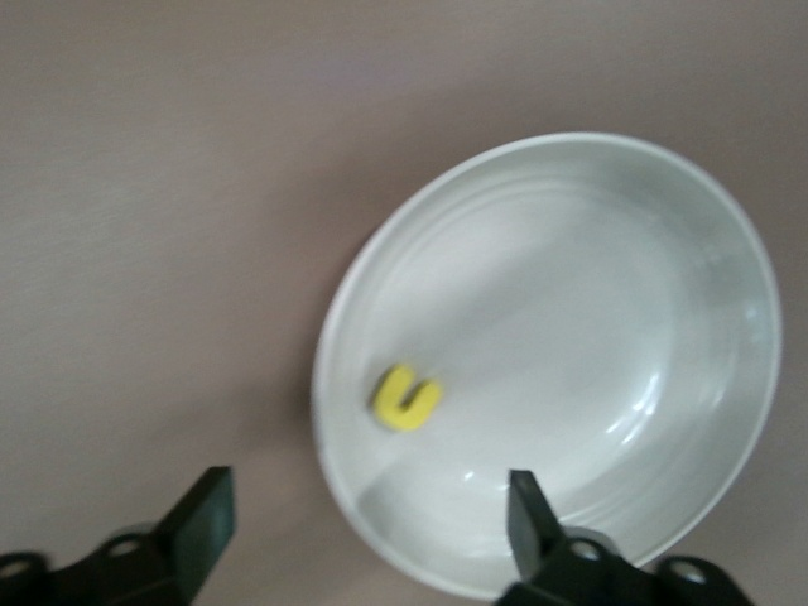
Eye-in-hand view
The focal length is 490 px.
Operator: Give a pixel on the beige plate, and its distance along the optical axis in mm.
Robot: (708,254), 206 mm
